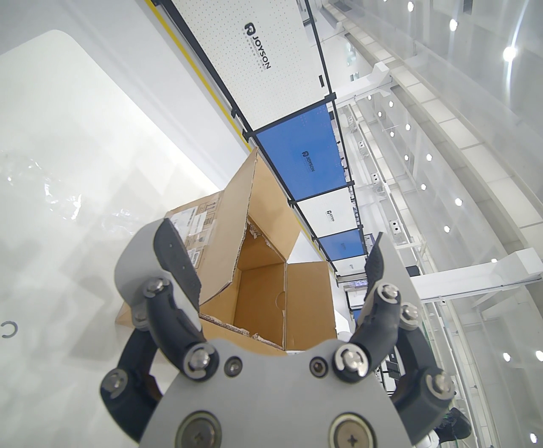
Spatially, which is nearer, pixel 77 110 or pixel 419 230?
pixel 77 110

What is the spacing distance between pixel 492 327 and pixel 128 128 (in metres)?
7.595

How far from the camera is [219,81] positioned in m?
2.070

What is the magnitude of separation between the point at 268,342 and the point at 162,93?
173.1 cm

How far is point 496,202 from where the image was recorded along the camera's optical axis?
378.8 cm

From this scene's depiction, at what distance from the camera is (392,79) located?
5.522m

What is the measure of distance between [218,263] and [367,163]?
7.138 meters

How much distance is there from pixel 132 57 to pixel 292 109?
5.215ft

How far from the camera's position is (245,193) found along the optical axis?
0.267 metres

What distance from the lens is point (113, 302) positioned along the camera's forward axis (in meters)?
0.307

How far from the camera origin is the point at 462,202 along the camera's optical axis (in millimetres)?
4756

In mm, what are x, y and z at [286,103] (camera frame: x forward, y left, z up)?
(2259, -101, 1357)

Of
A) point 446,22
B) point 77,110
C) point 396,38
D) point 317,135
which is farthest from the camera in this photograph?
point 396,38

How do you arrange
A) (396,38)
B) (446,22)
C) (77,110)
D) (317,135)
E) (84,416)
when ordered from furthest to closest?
(396,38) → (446,22) → (317,135) → (77,110) → (84,416)

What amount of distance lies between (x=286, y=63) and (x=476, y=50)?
4.554m

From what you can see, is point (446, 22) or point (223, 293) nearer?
point (223, 293)

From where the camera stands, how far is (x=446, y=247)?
18.609 ft

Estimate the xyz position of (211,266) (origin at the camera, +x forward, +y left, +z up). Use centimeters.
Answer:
(25.3, 8.2, -5.3)

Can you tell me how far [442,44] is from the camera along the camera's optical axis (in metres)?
4.176

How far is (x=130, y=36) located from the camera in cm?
122.1

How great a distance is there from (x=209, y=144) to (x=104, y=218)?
1675 millimetres

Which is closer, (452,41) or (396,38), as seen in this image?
(452,41)

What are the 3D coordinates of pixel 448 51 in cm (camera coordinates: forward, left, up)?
(410.1, -384.2, 391.4)
